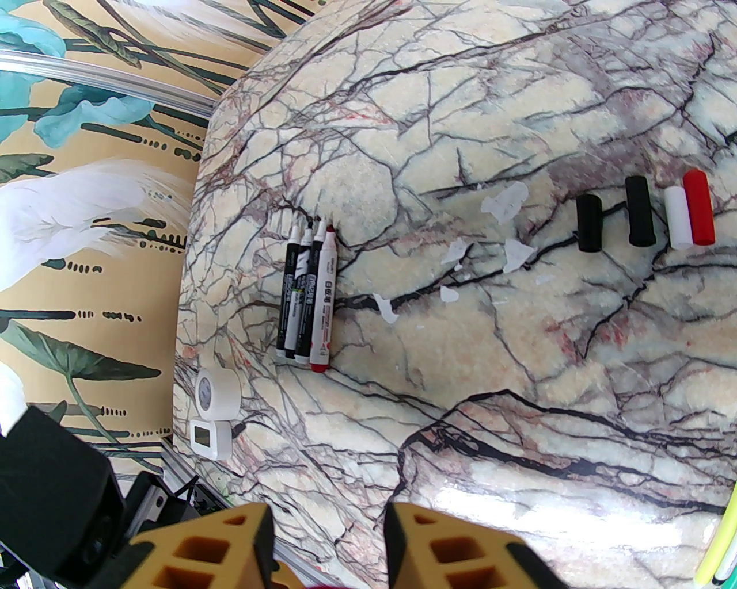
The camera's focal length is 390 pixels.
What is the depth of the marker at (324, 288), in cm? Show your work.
Physical size: about 13.3 cm
Edge pixels: (318, 372), (330, 225)
Apparent size = sqrt((330 - 318)^2 + (372 - 225)^2) = 147 px
Distance from the camera = focal length * physical size / apparent size = 390 * 13.3 / 147 = 35.3 cm
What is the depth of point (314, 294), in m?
0.347
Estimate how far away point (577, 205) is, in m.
0.179
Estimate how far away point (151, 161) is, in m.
0.699
